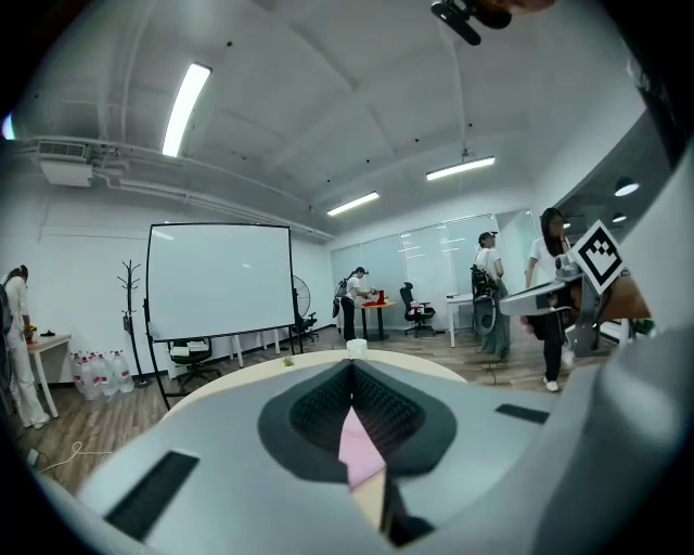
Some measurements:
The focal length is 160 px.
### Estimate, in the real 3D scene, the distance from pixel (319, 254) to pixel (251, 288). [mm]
3732mm

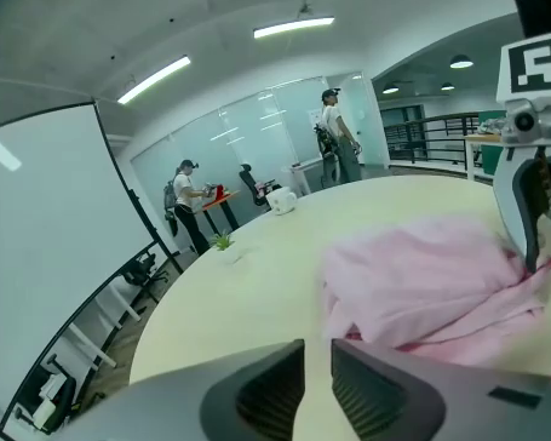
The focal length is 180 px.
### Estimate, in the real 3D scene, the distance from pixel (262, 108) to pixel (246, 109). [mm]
307mm

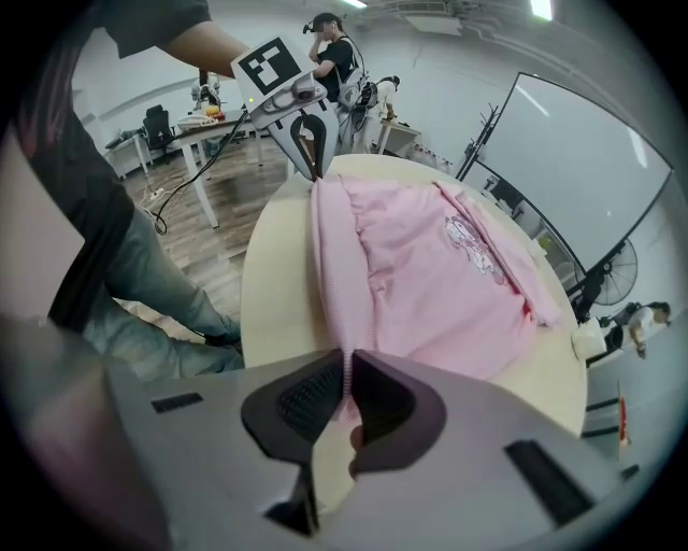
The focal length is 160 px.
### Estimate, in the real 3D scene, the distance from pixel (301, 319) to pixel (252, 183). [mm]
2064mm

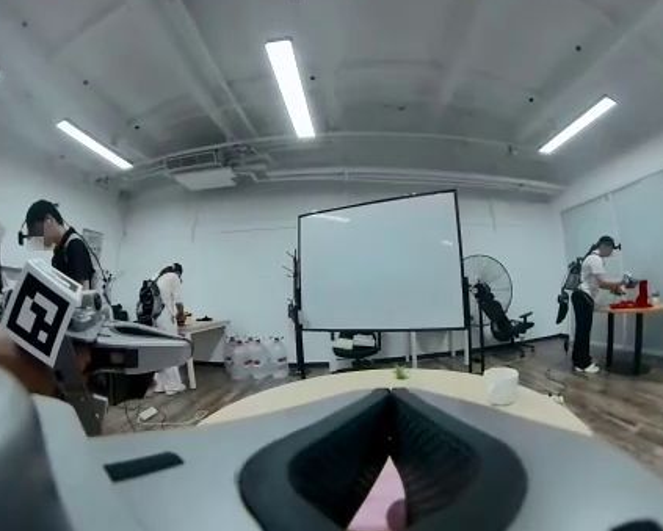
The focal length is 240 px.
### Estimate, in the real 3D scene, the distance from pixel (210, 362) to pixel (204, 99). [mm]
3650mm

